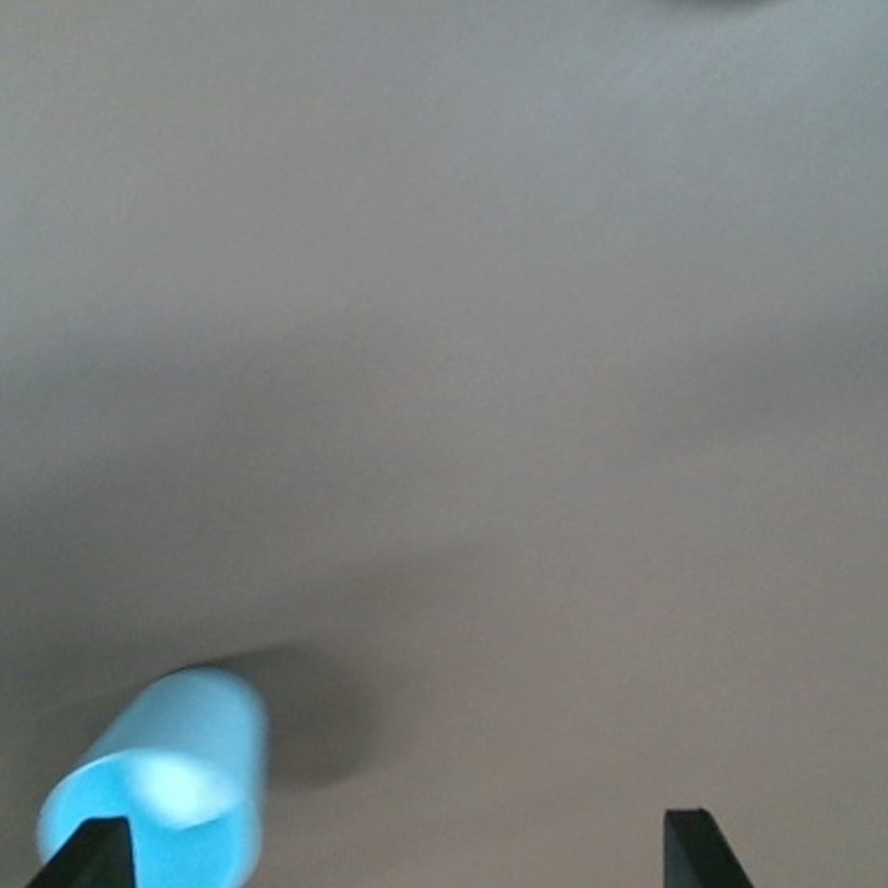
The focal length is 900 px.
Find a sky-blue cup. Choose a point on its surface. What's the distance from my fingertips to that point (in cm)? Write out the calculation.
Where the fingertips would meet: pixel (404, 824), depth ≈ 16.4 cm
Sky-blue cup: pixel (196, 812), depth ≈ 37.9 cm
Forward = object depth - fingertip depth = 37.9 - 16.4 = 21.5 cm
Right of the fingertips ≈ -10.2 cm
Down from the fingertips ≈ 7.4 cm
Total distance = sqrt(forward^2 + right^2 + down^2) = sqrt(21.5^2 + (-10.2)^2 + 7.4^2) = 24.9 cm
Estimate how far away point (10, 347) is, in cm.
36.1
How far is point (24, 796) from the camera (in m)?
0.426
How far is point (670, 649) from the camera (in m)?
0.414
